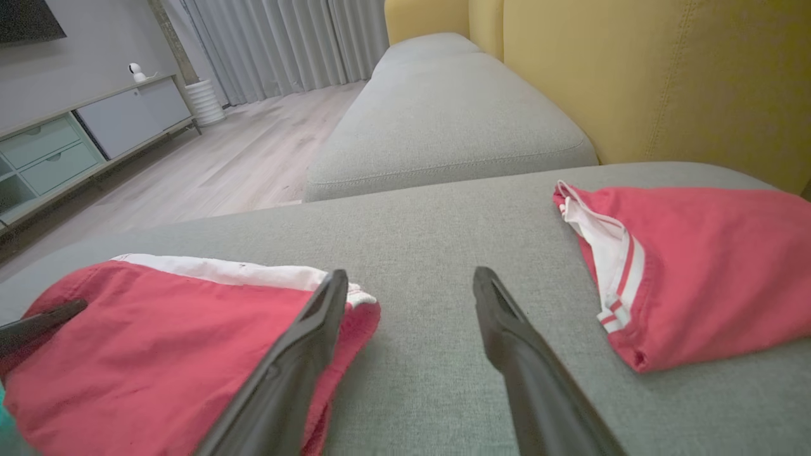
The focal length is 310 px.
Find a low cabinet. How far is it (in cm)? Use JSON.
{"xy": [94, 126], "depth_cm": 179.6}
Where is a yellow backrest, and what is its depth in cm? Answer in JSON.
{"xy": [633, 76], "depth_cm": 44.9}
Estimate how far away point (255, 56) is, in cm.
326.5
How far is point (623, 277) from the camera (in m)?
0.20
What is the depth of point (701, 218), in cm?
22.6
